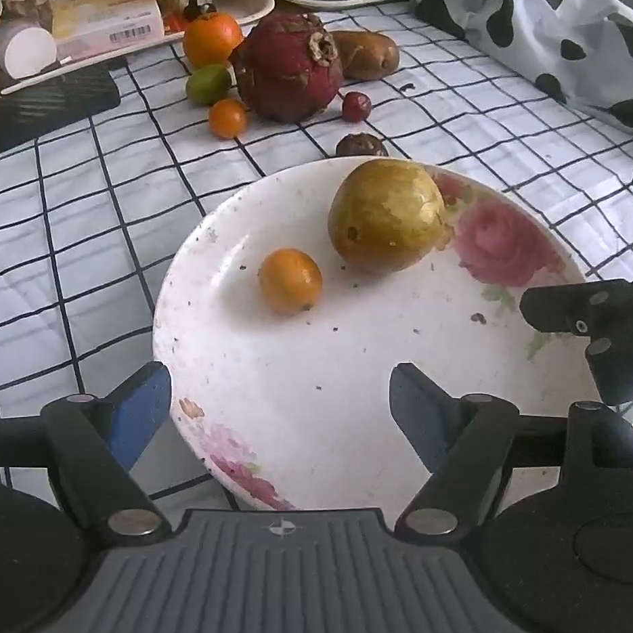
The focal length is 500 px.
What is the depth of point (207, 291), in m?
0.237
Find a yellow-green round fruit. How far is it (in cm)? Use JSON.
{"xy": [385, 214], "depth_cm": 22.0}
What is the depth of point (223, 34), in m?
0.386
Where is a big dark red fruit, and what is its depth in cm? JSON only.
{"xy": [289, 68], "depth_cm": 31.5}
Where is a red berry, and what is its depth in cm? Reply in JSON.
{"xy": [357, 106], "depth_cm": 34.9}
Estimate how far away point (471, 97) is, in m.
0.381
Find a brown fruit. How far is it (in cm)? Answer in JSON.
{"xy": [370, 54], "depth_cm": 37.2}
